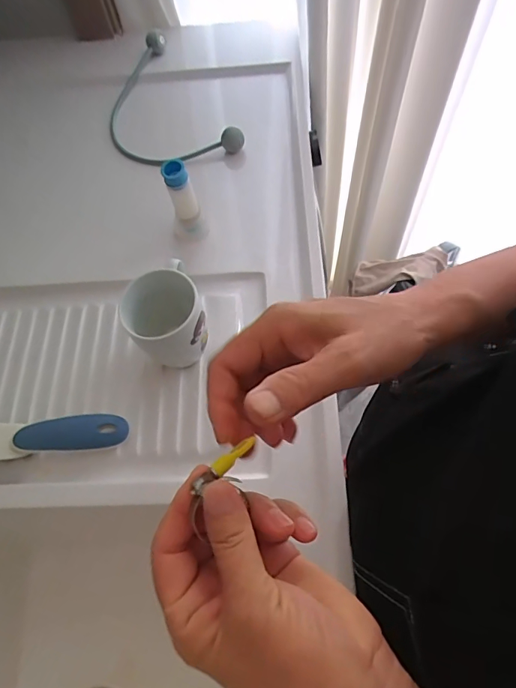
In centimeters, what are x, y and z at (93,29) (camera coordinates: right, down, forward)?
(-28.2, -53.8, 75.6)

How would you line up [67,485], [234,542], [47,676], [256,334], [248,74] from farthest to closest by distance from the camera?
[248,74], [47,676], [67,485], [256,334], [234,542]

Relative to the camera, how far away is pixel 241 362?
0.236 m

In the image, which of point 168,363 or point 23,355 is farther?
point 23,355

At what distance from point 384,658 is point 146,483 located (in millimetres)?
303

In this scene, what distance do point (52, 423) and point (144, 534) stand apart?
0.218m

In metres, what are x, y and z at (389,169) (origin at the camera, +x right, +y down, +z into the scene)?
(0.192, -0.255, 0.645)

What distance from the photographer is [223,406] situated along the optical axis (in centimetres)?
23.4

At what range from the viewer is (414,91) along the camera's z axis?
1.624ft

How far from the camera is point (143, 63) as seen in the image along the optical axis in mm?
756

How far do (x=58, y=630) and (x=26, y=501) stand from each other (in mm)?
220

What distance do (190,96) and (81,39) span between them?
0.210 m

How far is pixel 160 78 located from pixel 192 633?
2.599 feet

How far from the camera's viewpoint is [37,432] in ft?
1.508

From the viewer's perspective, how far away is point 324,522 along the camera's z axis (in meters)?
0.412

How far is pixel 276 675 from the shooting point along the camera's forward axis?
17.6cm

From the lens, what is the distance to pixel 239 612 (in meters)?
0.184

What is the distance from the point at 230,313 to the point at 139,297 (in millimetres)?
142

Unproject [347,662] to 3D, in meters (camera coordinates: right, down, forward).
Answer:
(0.037, 0.132, 0.183)

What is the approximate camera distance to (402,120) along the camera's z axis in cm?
54.6

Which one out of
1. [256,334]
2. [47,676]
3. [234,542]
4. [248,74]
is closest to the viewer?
[234,542]

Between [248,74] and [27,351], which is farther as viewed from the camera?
[248,74]
